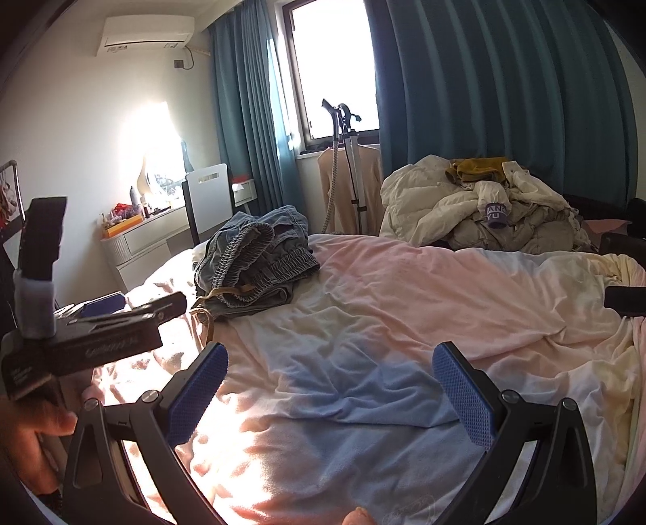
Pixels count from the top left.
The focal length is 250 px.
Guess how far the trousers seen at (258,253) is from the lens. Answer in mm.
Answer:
430 millimetres
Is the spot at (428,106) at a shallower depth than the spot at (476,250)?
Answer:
nope
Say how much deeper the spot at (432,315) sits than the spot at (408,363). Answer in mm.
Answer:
61 millimetres
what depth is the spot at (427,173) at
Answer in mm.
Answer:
1007 millimetres
